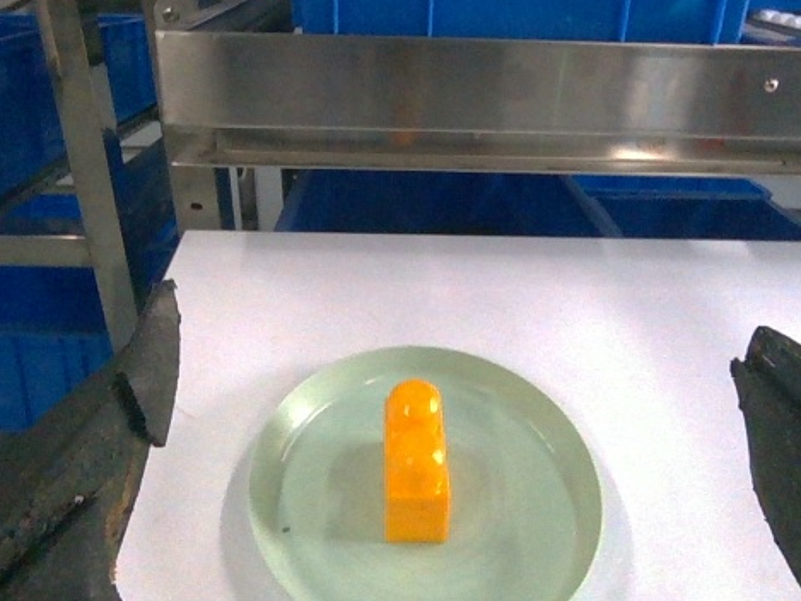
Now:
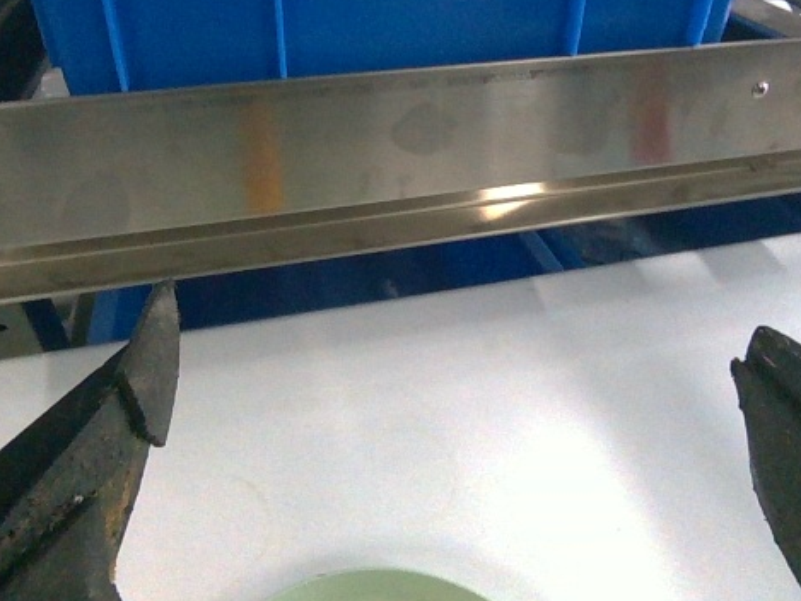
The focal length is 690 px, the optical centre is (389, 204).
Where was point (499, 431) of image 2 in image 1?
[552, 315]
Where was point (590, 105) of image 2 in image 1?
[635, 79]
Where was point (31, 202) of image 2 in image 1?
[269, 99]
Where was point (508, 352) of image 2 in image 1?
[569, 274]
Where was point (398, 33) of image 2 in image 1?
[505, 16]
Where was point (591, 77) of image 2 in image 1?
[636, 58]
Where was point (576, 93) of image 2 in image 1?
[625, 68]
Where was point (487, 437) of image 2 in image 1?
[542, 316]
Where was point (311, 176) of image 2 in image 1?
[439, 106]
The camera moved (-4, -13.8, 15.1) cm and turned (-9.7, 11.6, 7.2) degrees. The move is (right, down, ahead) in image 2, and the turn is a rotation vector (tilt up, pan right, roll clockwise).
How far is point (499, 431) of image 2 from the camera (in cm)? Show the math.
Match in image 1: (552, 315)
Lens distortion: small
Corrected for the turn = (552, 315) rotated by (9.7, -11.6, -7.2) degrees = (413, 184)
Shift in y = 184 - 431 = -247 px
Pixels from centre = 184 - 204 = -20 px
Depth = (focal length * move down - pixels from centre * move ahead) / shift = (690 * (-13.8) - (-20) * 15.1) / (-247) = (-9522 - (-302)) / (-247) = -9220 / (-247) = 37.3 cm
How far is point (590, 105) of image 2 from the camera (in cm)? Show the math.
Match in image 1: (635, 79)
Lens distortion: small
Corrected for the turn = (635, 79) rotated by (9.7, -11.6, -7.2) degrees = (470, -59)
Shift in y = -59 - 105 = -164 px
Pixels from centre = -59 - 204 = -263 px
Depth = (focal length * move down - pixels from centre * move ahead) / shift = (690 * (-13.8) - (-263) * 15.1) / (-164) = (-9522 - (-3971.3)) / (-164) = -5550.7 / (-164) = 33.8 cm
